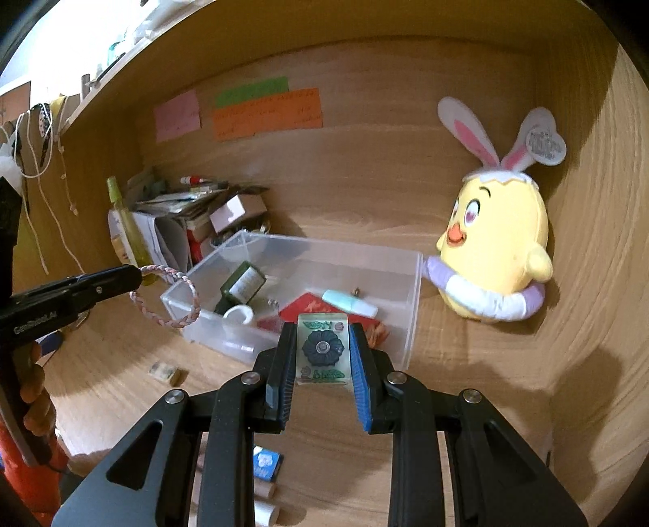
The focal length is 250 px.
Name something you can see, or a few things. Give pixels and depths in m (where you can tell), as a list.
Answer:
- tile (322, 350): 0.107 m
- bin (410, 300)
- braided cord (170, 295)
- plush chick (497, 243): 0.196 m

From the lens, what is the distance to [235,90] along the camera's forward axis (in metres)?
0.326

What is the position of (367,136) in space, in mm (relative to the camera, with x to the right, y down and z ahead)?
(68, -190, 319)

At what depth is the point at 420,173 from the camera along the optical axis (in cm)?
32.3

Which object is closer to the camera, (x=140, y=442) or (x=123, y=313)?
(x=140, y=442)

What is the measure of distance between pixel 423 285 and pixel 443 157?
187 millimetres

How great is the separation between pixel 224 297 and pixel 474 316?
306mm

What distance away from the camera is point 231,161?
40.7 cm

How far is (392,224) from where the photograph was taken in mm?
380

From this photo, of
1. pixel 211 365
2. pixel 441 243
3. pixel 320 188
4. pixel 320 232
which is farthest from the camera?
pixel 320 232

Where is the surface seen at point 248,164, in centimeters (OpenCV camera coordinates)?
(-12.5, -18.3, 40.2)

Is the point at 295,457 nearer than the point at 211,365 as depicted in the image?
Yes

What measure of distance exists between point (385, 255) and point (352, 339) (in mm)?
203

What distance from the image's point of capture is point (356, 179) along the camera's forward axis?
361 millimetres

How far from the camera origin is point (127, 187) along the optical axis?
38.1cm

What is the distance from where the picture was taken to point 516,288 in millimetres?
193

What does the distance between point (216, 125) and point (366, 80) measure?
0.894 ft

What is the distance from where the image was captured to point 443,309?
0.293m
